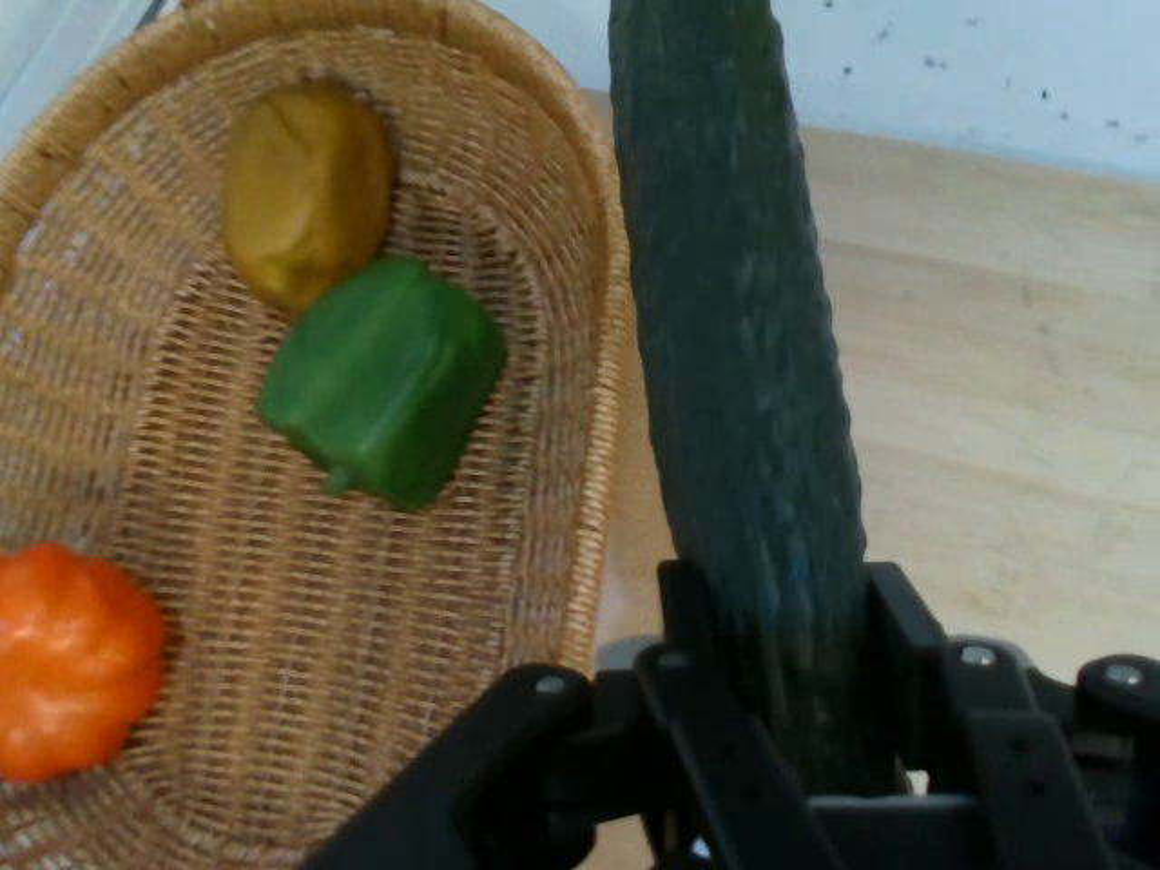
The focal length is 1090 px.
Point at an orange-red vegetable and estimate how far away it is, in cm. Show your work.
Pixel: (67, 658)
Edge pixels: (83, 557), (83, 769)
Size in pixels = 769 - 557 = 212 px
Actual size ≈ 7.3 cm
Depth = focal length × actual size / size in pixels = 1090 × 7.3 / 212 = 37.5 cm
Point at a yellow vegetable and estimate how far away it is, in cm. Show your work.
Pixel: (309, 193)
Edge pixels: (223, 197), (390, 197)
Size in pixels = 390 - 223 = 167 px
Actual size ≈ 6.3 cm
Depth = focal length × actual size / size in pixels = 1090 × 6.3 / 167 = 41.1 cm
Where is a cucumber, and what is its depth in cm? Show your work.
Pixel: (734, 363)
Edge pixels: (650, 414), (841, 382)
Size in pixels = √((841 - 650)² + (414 - 382)²) = 194 px
Actual size ≈ 3.1 cm
Depth = focal length × actual size / size in pixels = 1090 × 3.1 / 194 = 17.4 cm
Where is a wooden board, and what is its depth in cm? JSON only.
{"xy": [1014, 397], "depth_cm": 38.1}
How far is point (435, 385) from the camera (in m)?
0.37
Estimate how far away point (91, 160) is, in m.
0.44
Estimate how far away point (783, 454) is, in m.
0.16
